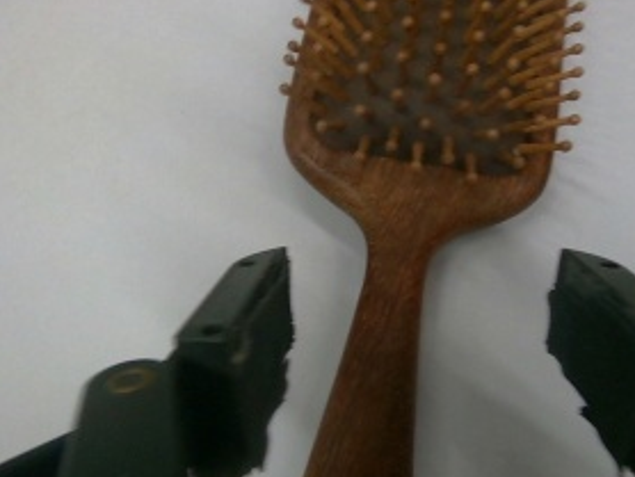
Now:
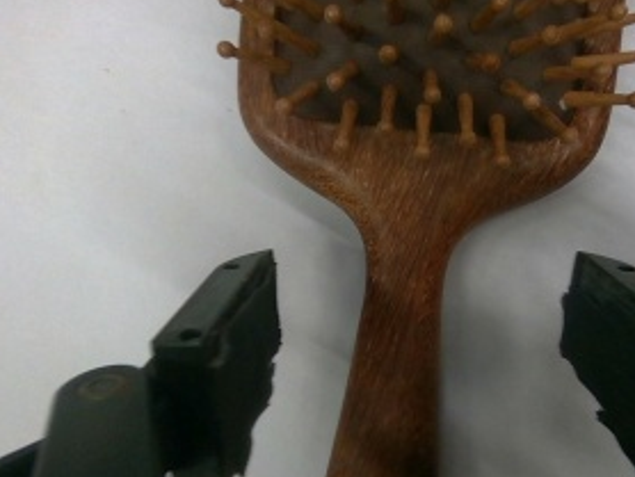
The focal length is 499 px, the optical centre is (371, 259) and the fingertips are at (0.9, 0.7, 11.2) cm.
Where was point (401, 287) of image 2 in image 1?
[393, 272]
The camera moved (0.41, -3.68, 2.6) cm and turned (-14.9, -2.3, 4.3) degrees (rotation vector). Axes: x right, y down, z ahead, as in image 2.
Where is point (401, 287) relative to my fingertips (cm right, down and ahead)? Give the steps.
Match in image 1: (393, 272)
Lens distortion: small
Without the rotation = (393, 272) rotated by (14.9, 2.3, -4.3) degrees = (410, 137)
Parallax in y = 137 − 287 = -150 px
Pixels from centre = 137 − 259 = -122 px
Depth = (focal length × move down − pixels from centre × move ahead) ÷ parallax = (499 × (-3.68) − (-122) × 2.6) ÷ (-150) = (-1836.32 − (-317.2)) ÷ (-150) = -1519.12 ÷ (-150) = 10.1 cm
Right of the camera = (x − centre x) × depth ÷ focal length = (401 − 371) × 10.1 ÷ 499 = 0.6 cm
Down from the camera = (y − centre y) × depth ÷ focal length = (287 − 259) × 10.1 ÷ 499 = 0.6 cm
Offset = (right, down, depth) − fingertips = (0.6, 0.6, 10.1) − (0.9, 0.7, 11.2) = (-0.3, -0.1, -1.1) cm
Between the fingers? yes
